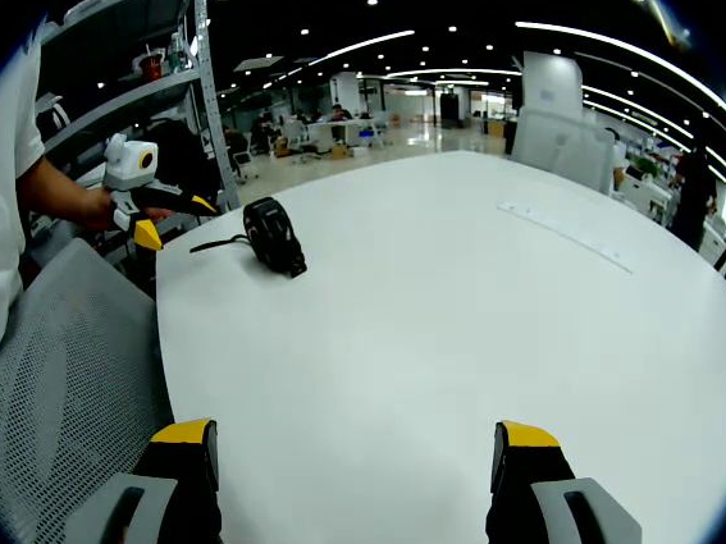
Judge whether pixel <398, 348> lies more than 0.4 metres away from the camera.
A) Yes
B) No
B
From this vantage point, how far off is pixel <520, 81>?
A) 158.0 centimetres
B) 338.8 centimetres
B
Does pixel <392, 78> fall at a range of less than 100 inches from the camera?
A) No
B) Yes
A
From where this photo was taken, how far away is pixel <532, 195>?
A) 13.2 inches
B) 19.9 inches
B
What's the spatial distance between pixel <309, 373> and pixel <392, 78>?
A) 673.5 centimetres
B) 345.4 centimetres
A
